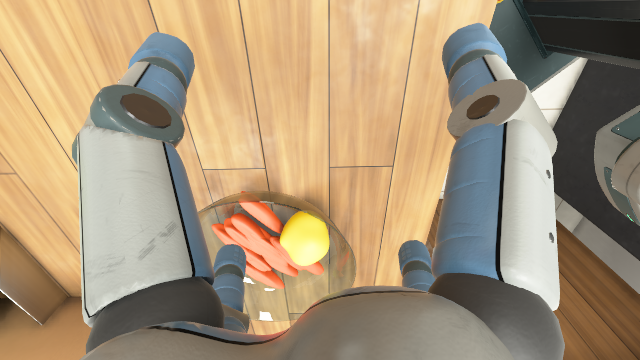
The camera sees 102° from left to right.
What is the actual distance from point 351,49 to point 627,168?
0.382 m

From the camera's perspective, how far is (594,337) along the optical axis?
3.052 feet

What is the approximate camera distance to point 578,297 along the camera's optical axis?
105.6 centimetres

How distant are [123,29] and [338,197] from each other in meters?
0.433

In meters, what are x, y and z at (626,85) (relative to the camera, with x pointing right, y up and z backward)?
(1.192, 0.368, -1.014)

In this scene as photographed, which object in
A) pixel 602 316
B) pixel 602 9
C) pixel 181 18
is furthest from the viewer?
pixel 602 316

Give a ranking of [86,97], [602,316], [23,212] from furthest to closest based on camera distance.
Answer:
[602,316]
[23,212]
[86,97]

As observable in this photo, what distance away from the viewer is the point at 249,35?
1.215 ft

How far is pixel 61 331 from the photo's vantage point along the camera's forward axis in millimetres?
644

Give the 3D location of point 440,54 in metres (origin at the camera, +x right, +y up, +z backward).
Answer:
(0.178, 0.185, -0.384)

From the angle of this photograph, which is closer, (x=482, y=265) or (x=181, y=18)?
(x=482, y=265)

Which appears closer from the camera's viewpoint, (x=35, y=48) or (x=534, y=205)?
(x=534, y=205)

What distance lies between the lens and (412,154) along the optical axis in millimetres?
477

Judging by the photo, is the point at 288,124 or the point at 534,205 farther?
the point at 288,124

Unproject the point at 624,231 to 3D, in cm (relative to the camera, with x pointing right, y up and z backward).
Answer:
(120.3, -20.3, -102.9)

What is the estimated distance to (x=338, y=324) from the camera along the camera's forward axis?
31mm

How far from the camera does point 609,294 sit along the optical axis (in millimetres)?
1064

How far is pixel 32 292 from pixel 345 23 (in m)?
0.927

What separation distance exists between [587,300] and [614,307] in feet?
0.277

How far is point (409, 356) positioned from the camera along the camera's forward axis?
0.090ft

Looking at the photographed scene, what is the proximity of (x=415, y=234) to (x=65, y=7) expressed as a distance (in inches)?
27.80

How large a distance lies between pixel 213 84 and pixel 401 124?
0.313 meters

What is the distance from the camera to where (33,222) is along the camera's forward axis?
0.570m
